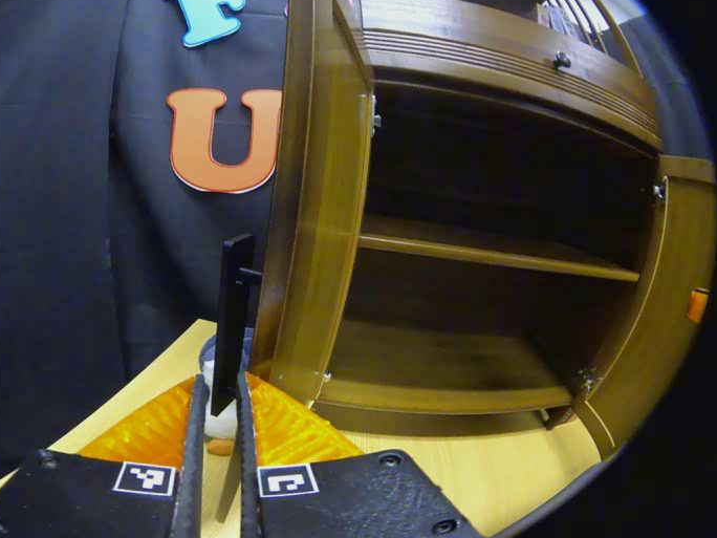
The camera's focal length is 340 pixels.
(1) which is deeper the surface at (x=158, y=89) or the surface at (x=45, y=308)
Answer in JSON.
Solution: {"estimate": "surface at (x=158, y=89)"}
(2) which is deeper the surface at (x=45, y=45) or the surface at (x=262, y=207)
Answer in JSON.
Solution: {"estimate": "surface at (x=262, y=207)"}
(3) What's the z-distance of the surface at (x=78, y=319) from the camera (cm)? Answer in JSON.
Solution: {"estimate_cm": 53.1}
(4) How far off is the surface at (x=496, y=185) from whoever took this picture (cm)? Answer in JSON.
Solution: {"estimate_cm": 65.9}
